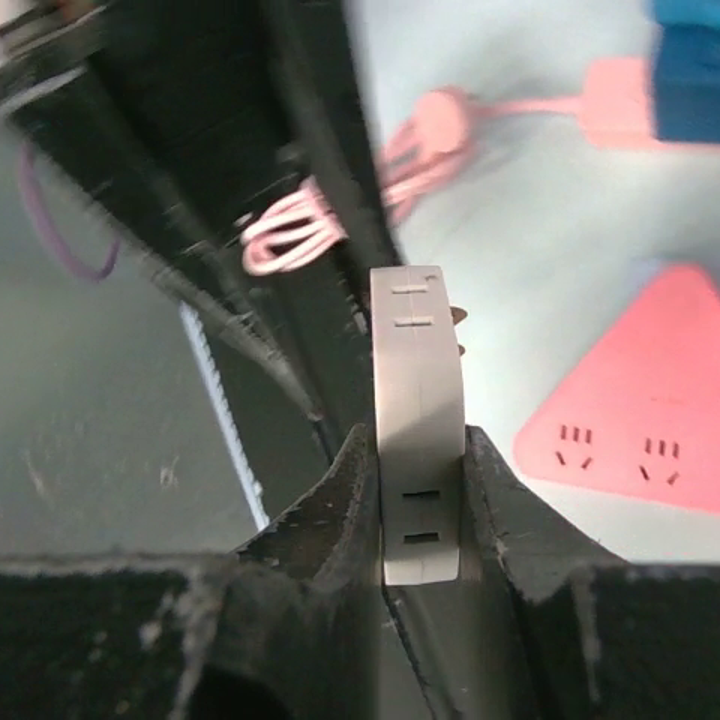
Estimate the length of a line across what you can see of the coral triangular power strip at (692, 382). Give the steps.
Real size ≈ 10.6 cm
Edge pixels: (669, 503), (712, 285)
Size in pixels = √((712 − 669)² + (503 − 285)²) = 222 px
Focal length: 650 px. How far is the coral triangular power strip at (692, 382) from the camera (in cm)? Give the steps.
Distance = focal length × real size ÷ size in pixels = 650 × 10.6 ÷ 222 = 31.0 cm
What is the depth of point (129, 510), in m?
0.48
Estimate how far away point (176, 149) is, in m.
0.18
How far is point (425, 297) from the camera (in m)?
0.14
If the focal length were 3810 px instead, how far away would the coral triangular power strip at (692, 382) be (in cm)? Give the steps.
Distance = focal length × real size ÷ size in pixels = 3810 × 10.6 ÷ 222 = 181.9 cm
